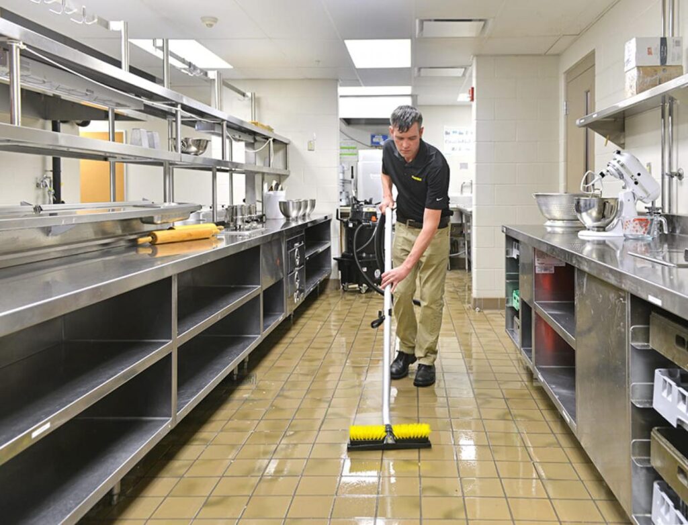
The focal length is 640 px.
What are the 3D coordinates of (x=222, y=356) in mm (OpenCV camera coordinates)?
(-676, 523, 3559)

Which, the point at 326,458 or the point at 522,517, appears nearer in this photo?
the point at 522,517

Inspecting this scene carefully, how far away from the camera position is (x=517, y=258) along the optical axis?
4.16 m

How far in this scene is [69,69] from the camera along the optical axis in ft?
9.43

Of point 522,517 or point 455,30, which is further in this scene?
point 455,30

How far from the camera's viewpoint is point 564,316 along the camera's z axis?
3.07 meters

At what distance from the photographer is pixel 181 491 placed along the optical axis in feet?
7.84

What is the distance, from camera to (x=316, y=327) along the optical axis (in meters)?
5.43

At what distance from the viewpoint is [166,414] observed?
99.4 inches

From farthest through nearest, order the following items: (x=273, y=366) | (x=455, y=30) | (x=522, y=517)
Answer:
1. (x=455, y=30)
2. (x=273, y=366)
3. (x=522, y=517)

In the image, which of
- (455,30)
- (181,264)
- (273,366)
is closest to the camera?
(181,264)

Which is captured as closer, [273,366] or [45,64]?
[45,64]

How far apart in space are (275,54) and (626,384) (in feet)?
17.5

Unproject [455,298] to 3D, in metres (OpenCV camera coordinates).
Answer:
(1.20, 0.39, 6.93)

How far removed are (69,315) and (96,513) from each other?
0.91 meters

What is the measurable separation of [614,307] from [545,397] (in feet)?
5.35

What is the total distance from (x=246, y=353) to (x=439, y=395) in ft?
3.71

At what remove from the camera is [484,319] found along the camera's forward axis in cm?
582

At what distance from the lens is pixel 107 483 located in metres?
2.00

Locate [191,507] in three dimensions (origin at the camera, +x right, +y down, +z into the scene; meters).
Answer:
(-0.54, 0.86, 2.27)

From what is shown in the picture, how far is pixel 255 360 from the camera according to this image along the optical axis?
434 centimetres

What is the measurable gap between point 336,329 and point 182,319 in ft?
7.69

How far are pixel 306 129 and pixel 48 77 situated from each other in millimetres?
4963
